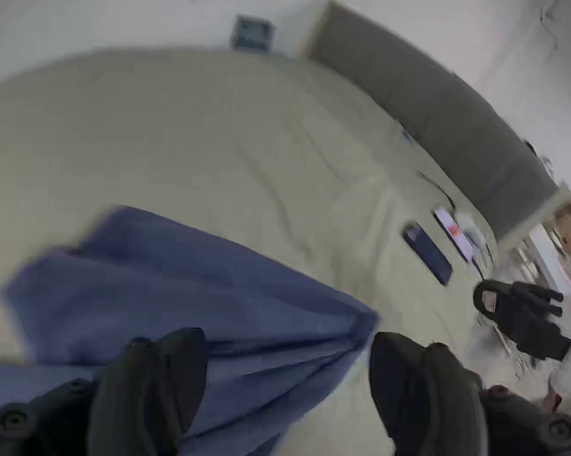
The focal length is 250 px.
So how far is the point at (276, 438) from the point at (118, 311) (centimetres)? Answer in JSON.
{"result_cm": 21}
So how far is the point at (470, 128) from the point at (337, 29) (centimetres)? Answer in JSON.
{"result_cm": 68}
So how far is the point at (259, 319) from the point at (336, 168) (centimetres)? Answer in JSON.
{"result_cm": 37}
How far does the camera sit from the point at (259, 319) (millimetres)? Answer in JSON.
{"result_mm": 248}
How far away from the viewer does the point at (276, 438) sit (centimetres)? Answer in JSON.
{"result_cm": 20}
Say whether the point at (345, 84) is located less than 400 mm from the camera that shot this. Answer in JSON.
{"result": false}
